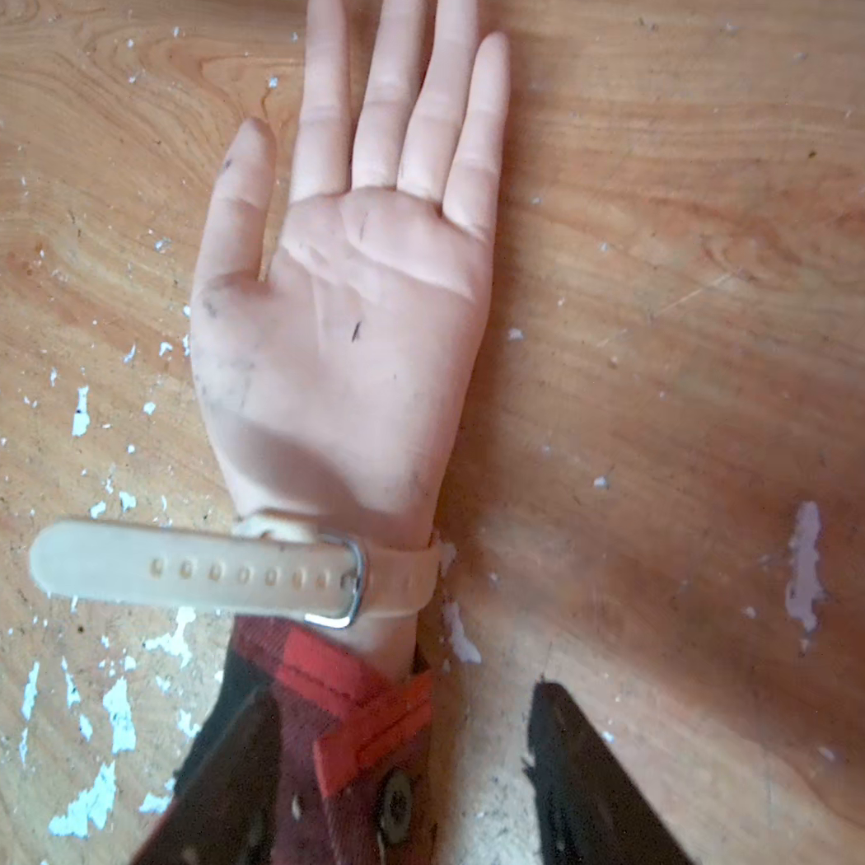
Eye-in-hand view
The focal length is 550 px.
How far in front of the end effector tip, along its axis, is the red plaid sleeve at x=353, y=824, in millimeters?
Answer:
8 mm.
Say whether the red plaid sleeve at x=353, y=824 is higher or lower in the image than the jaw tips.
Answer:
In the image, the red plaid sleeve at x=353, y=824 appears lower than the jaw tips.
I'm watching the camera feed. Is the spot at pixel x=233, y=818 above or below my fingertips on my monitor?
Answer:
The spot at pixel x=233, y=818 appears below the fingertips in the 2D image.
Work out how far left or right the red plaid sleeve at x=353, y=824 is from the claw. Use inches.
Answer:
About 0.5 in to the left, I think.
